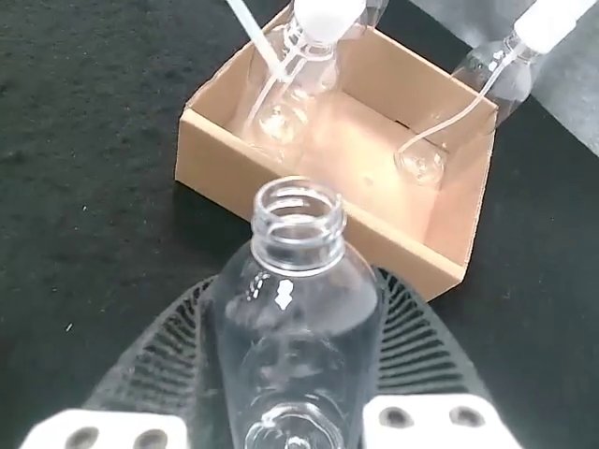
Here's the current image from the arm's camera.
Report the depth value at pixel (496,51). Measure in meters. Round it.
0.24 meters
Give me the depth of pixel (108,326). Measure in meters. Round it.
0.19 meters
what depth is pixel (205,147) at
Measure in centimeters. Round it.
21 centimeters
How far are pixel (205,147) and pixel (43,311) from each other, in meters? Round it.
0.10 meters
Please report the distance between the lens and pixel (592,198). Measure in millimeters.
354 millimeters
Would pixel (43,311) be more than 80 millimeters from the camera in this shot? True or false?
true
